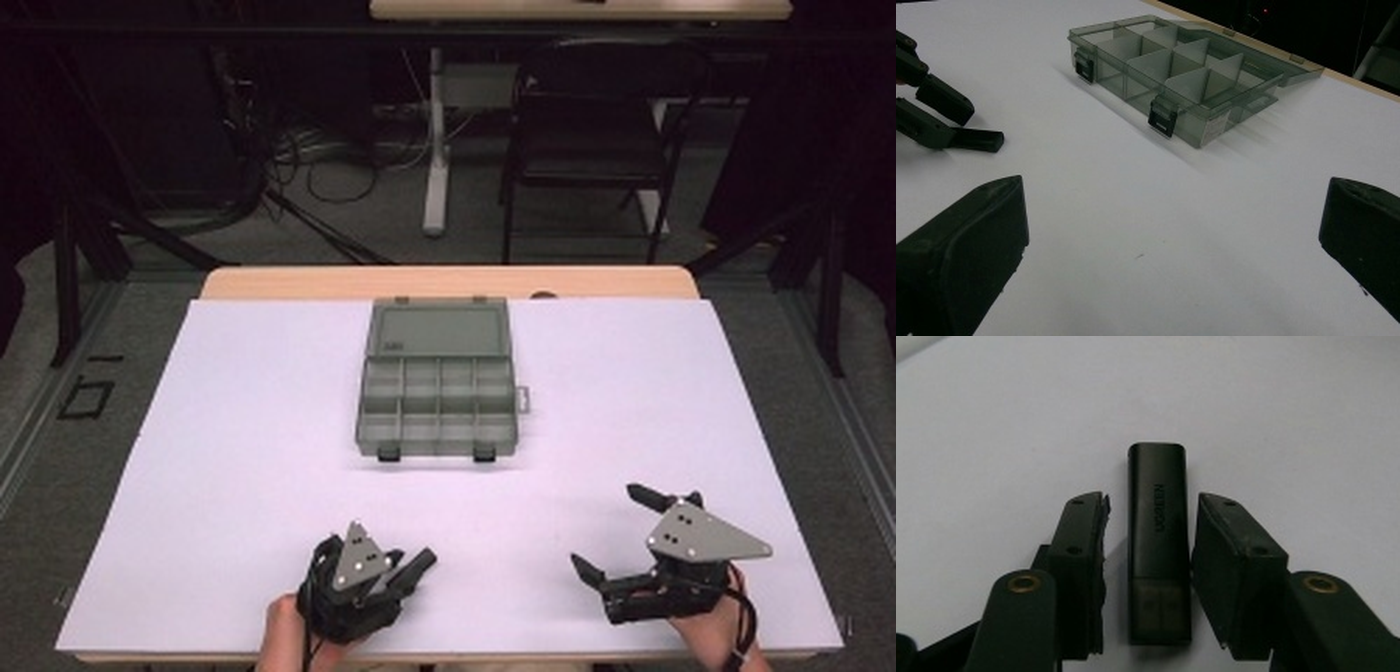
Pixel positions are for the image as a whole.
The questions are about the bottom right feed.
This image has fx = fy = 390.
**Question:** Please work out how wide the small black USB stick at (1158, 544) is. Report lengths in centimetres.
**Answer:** 1.6 cm

